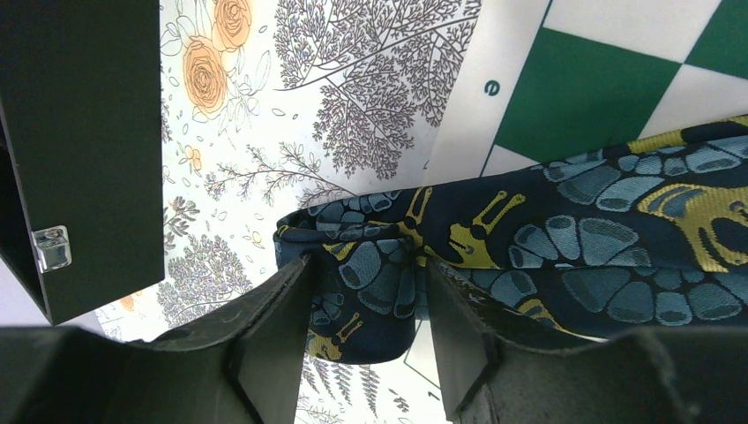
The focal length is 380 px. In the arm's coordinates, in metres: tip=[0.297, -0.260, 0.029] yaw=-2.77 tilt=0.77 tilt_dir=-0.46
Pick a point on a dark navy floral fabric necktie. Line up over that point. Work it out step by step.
Dark navy floral fabric necktie: pixel (598, 238)
Where the gripper would land: (370, 263)
Gap right in the picture: about 0.074 m
Gap up in the picture: about 0.026 m
Picture right, in the arm's axes = (cos(yaw), sin(yaw)) = (cos(-2.77), sin(-2.77)) = (-0.932, -0.363)
Picture up, in the arm's axes = (-sin(yaw), cos(yaw)) = (0.363, -0.932)
Move = gap right * picture right + gap up * picture up = 0.074 * (-0.932, -0.363) + 0.026 * (0.363, -0.932) = (-0.060, -0.051) m
New position = tip + move = (0.297, -0.260) + (-0.060, -0.051) = (0.237, -0.311) m
Length of the move = sqrt((-0.060)^2 + (-0.051)^2) = 0.079 m
Lined up before moving (within 0.02 m)? 0.079 >= 0.02, so no
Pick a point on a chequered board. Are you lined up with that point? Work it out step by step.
Chequered board: pixel (634, 70)
Where the gripper would land: (370, 263)
Gap right in the picture: about 0.075 m
Gap up in the picture: about 0.071 m
Picture right, in the arm's axes = (cos(yaw), sin(yaw)) = (cos(-2.77), sin(-2.77)) = (-0.932, -0.363)
Picture up, in the arm's axes = (-sin(yaw), cos(yaw)) = (0.363, -0.932)
Move = gap right * picture right + gap up * picture up = 0.075 * (-0.932, -0.363) + 0.071 * (0.363, -0.932) = (-0.044, -0.093) m
New position = tip + move = (0.297, -0.260) + (-0.044, -0.093) = (0.253, -0.353) m
Length of the move = sqrt((-0.044)^2 + (-0.093)^2) = 0.103 m
Lined up (within 0.02 m)? 0.103 >= 0.02, so no
